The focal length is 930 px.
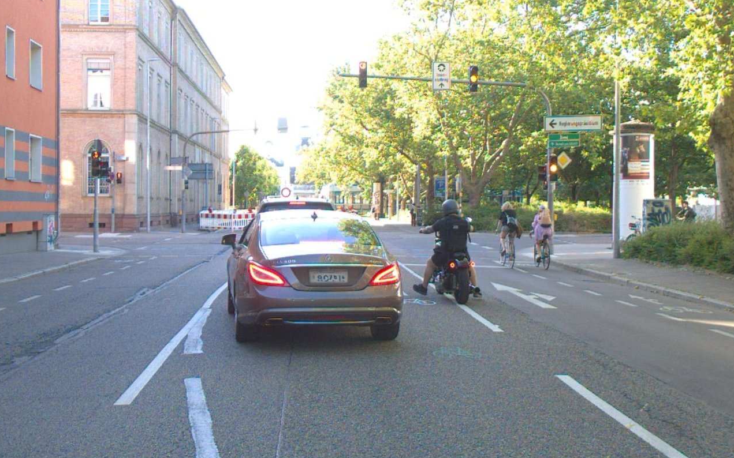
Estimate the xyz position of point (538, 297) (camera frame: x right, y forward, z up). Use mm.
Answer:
(2935, 16198, -1126)

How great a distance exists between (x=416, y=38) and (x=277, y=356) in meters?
46.5

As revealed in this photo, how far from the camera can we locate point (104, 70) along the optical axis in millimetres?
47536

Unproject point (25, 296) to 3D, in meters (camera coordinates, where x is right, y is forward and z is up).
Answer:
(-5.84, 15.74, -1.11)

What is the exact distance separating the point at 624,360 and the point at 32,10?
23319 mm

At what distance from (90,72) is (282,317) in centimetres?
4157

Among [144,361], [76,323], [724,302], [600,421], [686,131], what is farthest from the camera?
[686,131]

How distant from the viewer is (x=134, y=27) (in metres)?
47.3

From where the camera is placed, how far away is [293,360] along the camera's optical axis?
9.26 m

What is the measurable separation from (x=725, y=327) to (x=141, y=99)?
41682 millimetres

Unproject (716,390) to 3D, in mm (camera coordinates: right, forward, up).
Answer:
(3001, 8198, -1326)

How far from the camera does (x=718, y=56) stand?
20525 millimetres

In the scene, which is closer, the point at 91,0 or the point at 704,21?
the point at 704,21

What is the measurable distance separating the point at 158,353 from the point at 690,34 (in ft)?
50.4

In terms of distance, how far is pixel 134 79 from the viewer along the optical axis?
156 ft

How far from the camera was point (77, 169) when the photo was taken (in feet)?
156

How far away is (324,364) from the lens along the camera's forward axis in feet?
29.6

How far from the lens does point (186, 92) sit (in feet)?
212

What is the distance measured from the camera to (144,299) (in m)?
15.3

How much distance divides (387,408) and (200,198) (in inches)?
2650

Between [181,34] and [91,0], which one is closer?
[91,0]

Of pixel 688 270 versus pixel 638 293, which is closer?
pixel 638 293

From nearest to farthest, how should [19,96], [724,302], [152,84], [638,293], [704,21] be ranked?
[724,302] → [638,293] → [704,21] → [19,96] → [152,84]
